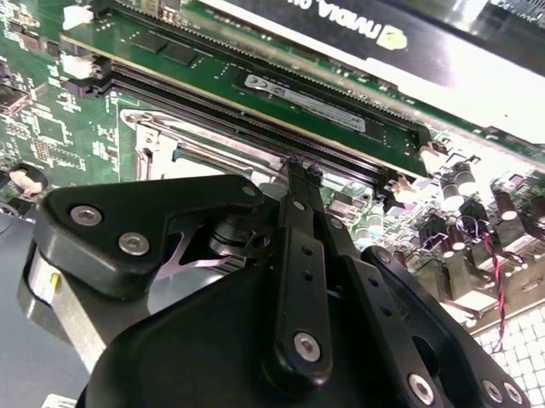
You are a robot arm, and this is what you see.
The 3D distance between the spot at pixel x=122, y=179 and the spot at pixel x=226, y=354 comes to 16.7 cm.
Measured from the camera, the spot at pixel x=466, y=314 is 18.2 cm away.
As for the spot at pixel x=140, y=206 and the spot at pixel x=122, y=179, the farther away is the spot at pixel x=122, y=179.
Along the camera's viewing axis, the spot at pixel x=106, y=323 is 6.5 cm out.
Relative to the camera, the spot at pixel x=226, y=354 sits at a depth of 6.2 cm.
